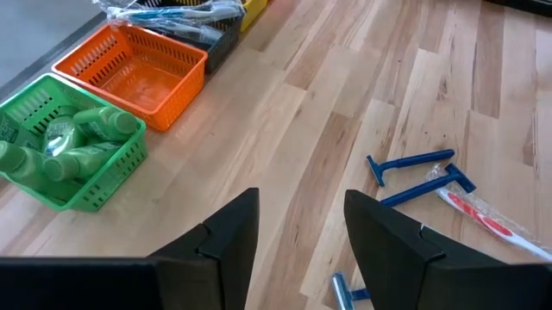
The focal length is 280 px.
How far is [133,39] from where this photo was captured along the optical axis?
38.8cm

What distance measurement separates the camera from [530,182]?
0.344 m

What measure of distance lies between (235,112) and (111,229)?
20.1 cm

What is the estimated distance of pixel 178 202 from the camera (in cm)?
31.3

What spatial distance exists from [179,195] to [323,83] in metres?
0.255

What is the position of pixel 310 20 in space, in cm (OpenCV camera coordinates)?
(5.8, -24.1, 48.8)

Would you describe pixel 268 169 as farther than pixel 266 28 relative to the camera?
No

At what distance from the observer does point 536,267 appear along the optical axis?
3.6 cm

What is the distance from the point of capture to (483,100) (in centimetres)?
40.9

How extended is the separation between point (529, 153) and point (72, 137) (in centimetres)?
56.9

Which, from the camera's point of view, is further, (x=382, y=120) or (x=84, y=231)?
(x=382, y=120)

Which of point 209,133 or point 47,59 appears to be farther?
point 47,59

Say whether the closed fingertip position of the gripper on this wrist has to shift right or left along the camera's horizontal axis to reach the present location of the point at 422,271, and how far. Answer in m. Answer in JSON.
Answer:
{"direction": "right", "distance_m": 0.021}

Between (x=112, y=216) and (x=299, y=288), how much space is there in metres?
0.213

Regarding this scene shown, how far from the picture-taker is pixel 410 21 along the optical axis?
50.0cm

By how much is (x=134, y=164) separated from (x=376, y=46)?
1.329 ft

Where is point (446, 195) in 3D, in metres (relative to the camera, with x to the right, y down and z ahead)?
(0.197, 0.044, 0.325)

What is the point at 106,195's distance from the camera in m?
0.302

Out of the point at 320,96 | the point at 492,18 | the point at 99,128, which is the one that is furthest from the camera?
the point at 492,18

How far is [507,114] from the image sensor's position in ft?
1.307

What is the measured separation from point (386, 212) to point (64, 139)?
0.362 m

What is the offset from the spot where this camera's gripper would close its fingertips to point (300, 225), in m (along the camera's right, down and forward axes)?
(0.015, 0.055, 0.197)

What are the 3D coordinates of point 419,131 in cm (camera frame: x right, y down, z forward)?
(19.2, -3.6, 37.7)

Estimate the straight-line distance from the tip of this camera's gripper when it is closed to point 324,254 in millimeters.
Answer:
204

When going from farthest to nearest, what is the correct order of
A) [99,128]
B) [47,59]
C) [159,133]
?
[47,59] → [159,133] → [99,128]

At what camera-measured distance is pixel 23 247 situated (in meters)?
0.281

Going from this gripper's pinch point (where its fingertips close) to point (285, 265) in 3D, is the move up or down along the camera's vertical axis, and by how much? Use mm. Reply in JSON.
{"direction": "down", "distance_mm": 91}
